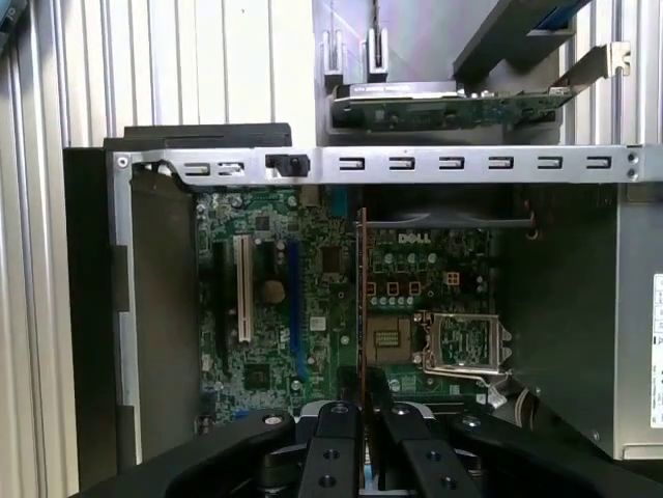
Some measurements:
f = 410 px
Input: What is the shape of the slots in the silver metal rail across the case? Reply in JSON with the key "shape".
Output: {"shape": "rectangular"}
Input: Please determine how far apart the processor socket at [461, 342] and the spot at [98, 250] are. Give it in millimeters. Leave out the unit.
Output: 279
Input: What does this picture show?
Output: A black robot gripper reaches into an open Dell desktop computer case, with a green motherboard inside and loose computer parts lying beside it on a ridged surface.
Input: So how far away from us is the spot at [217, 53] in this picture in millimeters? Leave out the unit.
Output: 341
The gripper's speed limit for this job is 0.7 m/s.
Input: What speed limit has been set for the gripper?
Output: The gripper's speed limit is 0.7 m/s.
